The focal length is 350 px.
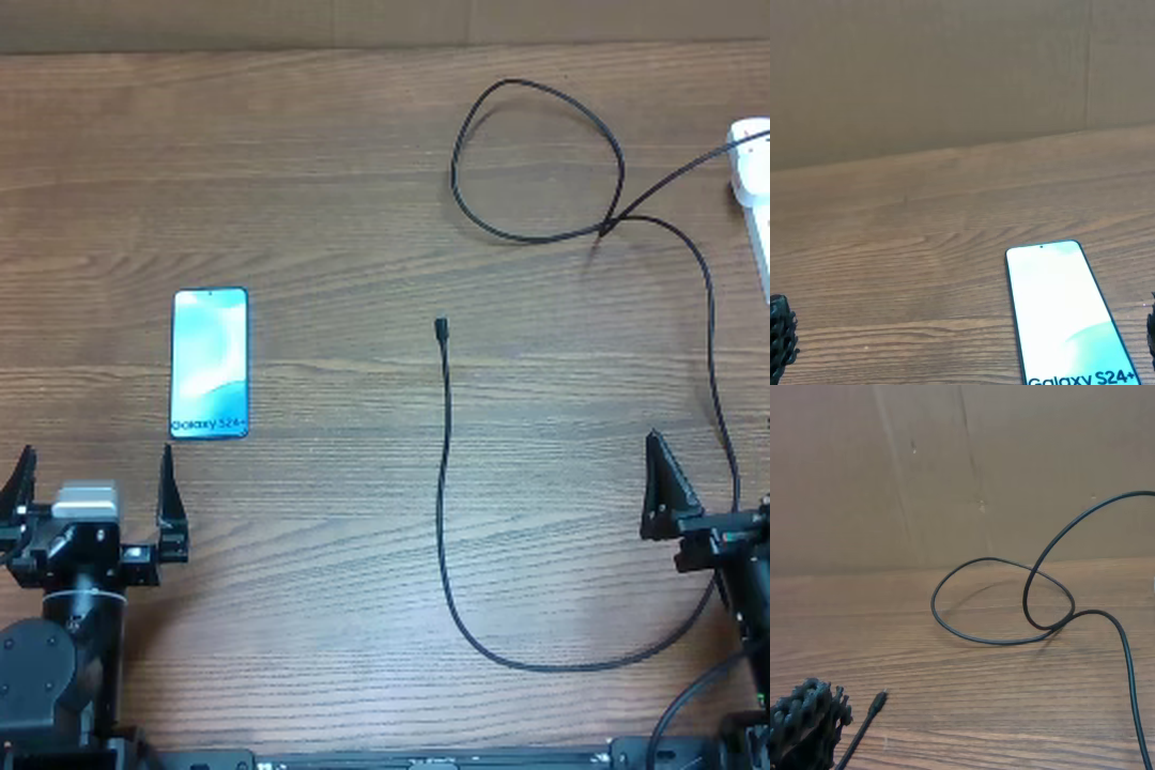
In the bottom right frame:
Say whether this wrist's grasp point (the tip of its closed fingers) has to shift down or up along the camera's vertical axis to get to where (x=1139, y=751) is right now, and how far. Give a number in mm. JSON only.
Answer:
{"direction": "down", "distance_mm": 104}

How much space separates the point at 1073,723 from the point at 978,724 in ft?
0.282

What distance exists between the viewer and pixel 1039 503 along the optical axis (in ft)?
1.889

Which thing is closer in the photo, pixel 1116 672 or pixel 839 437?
pixel 1116 672

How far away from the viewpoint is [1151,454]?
49.1cm

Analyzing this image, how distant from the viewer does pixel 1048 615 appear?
1.513 ft

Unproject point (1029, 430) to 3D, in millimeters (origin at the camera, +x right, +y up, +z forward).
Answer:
(105, 230, 531)

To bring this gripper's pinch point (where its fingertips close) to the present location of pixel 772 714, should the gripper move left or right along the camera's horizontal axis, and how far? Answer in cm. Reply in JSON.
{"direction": "left", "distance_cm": 5.4}

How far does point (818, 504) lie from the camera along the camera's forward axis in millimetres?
716

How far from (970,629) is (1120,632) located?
0.192 m

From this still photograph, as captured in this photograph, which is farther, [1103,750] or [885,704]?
[885,704]

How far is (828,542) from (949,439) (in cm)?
34.0

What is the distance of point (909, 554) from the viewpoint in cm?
70.0

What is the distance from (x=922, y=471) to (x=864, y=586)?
0.238m

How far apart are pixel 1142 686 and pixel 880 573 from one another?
540 millimetres

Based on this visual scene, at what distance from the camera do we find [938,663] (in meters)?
0.418

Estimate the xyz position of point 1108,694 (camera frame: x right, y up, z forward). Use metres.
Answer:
(0.140, -0.113, 0.316)

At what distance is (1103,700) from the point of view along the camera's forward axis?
0.310 m

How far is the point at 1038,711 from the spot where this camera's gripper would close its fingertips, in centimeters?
24.9

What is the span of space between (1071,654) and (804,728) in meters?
0.341

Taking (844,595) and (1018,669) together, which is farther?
(844,595)

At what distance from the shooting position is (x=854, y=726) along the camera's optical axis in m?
0.357

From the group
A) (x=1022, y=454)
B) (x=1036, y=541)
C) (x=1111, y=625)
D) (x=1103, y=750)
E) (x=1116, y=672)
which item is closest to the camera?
(x=1103, y=750)

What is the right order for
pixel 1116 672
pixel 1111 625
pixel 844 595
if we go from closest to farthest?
pixel 1116 672
pixel 1111 625
pixel 844 595

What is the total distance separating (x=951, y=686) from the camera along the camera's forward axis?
37.9cm

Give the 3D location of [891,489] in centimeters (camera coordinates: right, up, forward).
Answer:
(-12.5, 15.9, 65.0)

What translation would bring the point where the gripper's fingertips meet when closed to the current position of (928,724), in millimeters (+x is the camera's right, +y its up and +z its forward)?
(-45, -105, 242)
